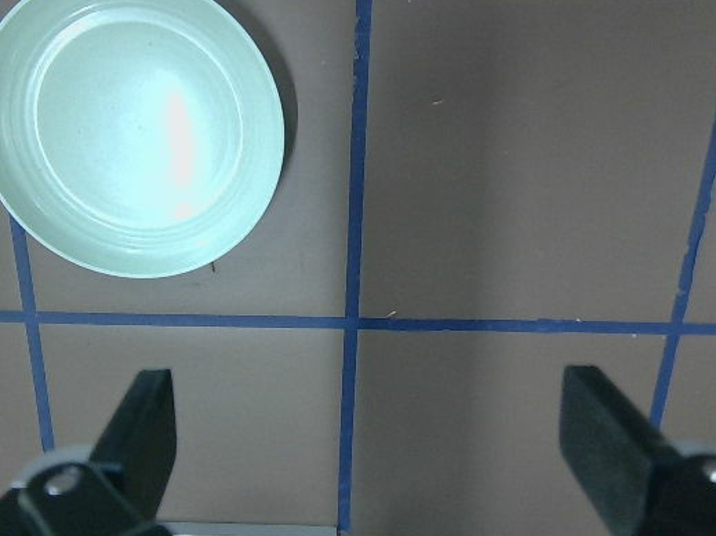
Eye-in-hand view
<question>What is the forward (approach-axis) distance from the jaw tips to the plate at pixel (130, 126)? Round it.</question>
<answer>28 cm</answer>
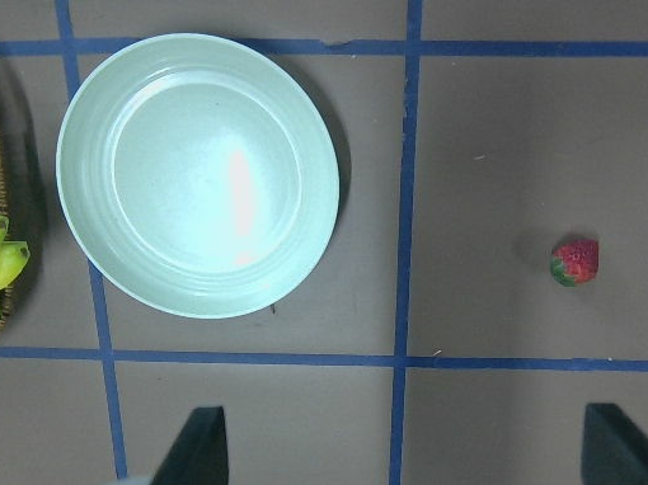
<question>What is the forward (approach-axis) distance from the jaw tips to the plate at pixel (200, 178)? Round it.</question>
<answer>28 cm</answer>
